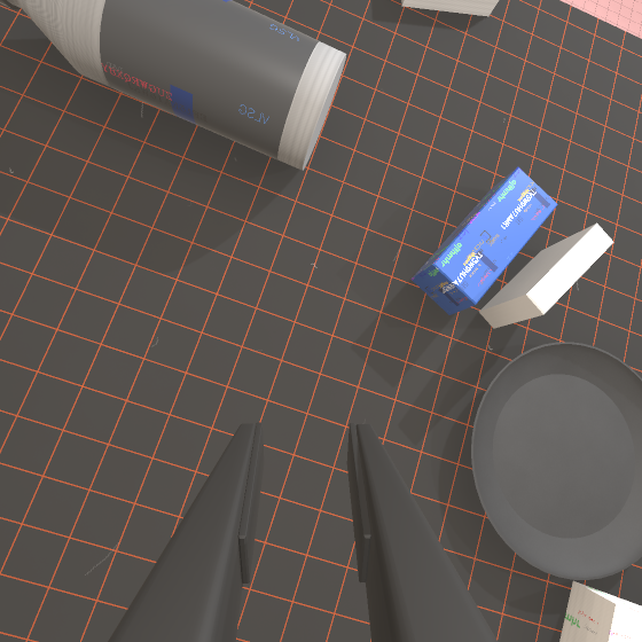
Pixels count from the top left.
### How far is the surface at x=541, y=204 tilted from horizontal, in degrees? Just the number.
0

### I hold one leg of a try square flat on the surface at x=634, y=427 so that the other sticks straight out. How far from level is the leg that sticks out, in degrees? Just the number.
68

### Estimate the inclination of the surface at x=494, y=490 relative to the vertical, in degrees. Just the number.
67

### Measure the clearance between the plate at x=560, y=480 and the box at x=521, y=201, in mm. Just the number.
42

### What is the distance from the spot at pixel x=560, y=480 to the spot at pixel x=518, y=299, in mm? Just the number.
117

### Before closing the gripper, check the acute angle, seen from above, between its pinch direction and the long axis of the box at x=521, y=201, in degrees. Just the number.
48

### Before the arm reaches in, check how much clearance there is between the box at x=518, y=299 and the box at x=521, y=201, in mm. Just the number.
13

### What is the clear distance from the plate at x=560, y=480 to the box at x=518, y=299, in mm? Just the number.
19

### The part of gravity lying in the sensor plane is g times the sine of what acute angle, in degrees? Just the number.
14

